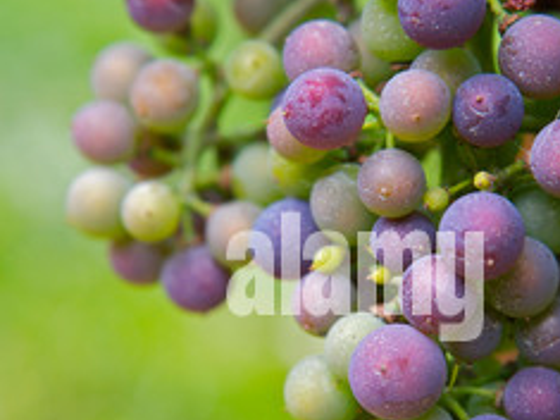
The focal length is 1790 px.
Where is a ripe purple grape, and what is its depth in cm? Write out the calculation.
Pixel: (396, 373)
Endpoints: (349, 373), (446, 375)
Span in the image = √((446 - 349)² + (375 - 373)²) = 97 px
Physical span ≈ 1.4 cm
Depth = focal length · physical span / span in the image = 1790 · 1.4 / 97 = 25.8 cm
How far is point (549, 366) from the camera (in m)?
0.27
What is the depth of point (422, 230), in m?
0.26
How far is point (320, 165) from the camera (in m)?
0.28
